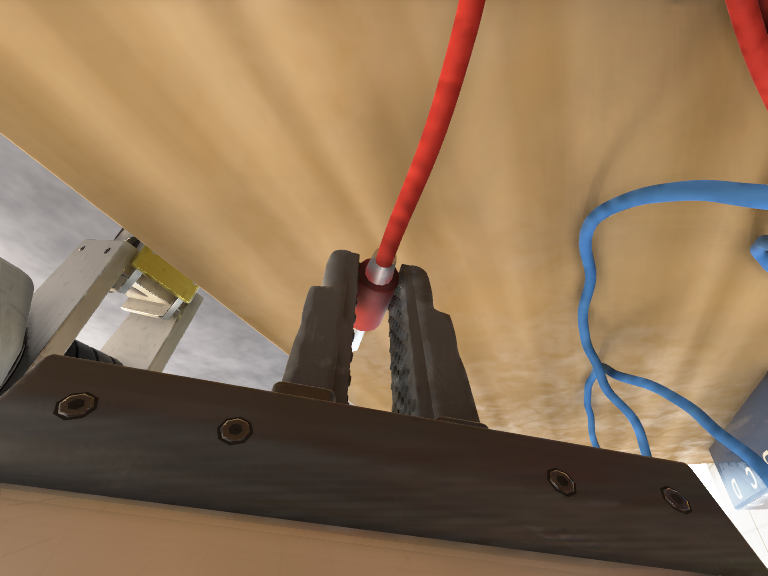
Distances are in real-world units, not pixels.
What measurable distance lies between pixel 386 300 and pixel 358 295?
0.01 m

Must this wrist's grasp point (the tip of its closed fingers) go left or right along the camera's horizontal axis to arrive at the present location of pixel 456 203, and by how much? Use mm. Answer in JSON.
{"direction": "right", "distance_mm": 39}

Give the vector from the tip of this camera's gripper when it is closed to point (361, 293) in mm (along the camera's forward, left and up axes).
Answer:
(-10, 4, -5)

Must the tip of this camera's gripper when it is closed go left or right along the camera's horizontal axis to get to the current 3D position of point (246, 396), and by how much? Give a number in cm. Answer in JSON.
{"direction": "left", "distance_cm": 1.8}

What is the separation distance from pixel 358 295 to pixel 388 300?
11 mm

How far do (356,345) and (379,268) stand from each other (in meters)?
0.06

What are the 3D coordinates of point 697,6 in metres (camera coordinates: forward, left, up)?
(0.129, -0.101, 0.090)

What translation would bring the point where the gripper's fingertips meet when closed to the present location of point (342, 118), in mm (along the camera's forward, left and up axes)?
(10, 13, 66)

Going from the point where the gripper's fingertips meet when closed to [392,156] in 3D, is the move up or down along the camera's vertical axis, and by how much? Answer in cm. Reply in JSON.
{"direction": "up", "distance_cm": 5.5}

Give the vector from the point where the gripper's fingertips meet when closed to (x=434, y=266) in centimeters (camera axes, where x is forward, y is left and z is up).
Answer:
(8.4, -3.3, 1.0)

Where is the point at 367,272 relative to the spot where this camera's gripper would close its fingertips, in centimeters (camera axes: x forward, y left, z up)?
(-1.2, 0.2, 0.3)

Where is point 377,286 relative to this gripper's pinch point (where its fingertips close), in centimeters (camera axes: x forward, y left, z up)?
(-1.2, -0.1, -0.2)

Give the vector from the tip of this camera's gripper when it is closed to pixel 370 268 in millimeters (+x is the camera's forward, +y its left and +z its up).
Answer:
(-15, 1, 4)

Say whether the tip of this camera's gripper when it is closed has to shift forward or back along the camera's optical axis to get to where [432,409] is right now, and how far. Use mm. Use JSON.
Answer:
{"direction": "back", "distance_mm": 64}

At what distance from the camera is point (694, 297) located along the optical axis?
0.25 m

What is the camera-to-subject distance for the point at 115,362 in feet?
1.27

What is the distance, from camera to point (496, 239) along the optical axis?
21.7 centimetres

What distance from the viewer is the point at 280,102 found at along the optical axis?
0.519ft

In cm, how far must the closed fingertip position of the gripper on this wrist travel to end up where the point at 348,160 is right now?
6.1

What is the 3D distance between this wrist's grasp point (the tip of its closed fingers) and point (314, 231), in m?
0.08
